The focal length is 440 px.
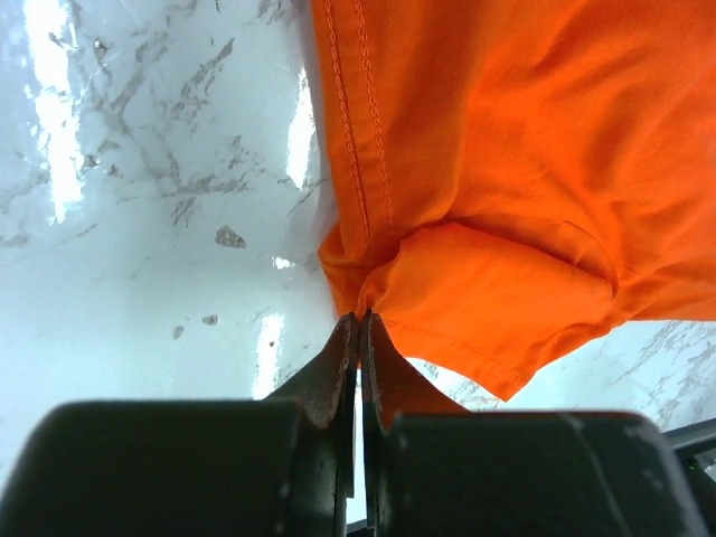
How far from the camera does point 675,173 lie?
0.534ft

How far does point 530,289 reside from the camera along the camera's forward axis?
0.602 feet

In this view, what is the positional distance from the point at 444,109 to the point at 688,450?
0.56 m

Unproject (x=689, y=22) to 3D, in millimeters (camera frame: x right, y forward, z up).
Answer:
(89, 119, 68)

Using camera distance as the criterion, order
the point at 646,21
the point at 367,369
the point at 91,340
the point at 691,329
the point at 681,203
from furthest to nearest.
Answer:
the point at 691,329 > the point at 681,203 > the point at 91,340 > the point at 646,21 > the point at 367,369

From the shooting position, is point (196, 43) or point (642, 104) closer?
point (196, 43)

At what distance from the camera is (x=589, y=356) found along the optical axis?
0.28 metres

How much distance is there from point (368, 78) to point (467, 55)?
0.03 meters

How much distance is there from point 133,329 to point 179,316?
15 millimetres

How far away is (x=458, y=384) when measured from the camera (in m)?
0.24

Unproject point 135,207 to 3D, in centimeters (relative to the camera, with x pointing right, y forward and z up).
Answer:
(-6.5, 12.4, 1.8)

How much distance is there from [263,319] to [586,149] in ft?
0.44

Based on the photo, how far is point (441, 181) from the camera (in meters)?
0.14

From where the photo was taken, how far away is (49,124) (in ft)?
0.35

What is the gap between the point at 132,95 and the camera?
0.11 m

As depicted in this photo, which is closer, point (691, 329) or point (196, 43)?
point (196, 43)

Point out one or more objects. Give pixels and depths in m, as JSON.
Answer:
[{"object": "orange cloth", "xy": [503, 168], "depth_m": 0.155}]

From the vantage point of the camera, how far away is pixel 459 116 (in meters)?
0.12
